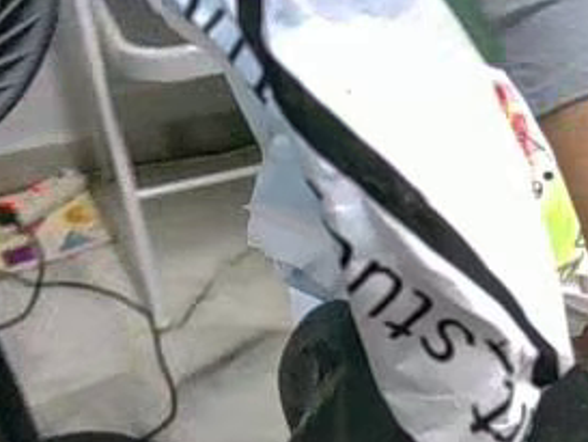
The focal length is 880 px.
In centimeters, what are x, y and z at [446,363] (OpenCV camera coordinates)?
(1.0, 1.0, 5.9)

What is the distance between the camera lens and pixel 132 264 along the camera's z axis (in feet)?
4.23

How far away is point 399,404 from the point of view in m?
0.06

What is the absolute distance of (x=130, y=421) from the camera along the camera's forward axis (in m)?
1.06

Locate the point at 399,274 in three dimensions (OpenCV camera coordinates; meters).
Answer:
(0.007, 0.004, 0.058)

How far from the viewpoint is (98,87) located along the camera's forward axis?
3.520 ft

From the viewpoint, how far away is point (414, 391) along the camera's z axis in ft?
0.20

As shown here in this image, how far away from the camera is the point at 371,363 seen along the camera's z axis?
0.201ft

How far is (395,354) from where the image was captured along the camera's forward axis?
60 millimetres

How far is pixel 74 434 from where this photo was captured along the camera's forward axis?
3.357ft

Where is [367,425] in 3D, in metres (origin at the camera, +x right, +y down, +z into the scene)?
(0.005, 0.015, 0.062)

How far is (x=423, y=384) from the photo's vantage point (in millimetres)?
60
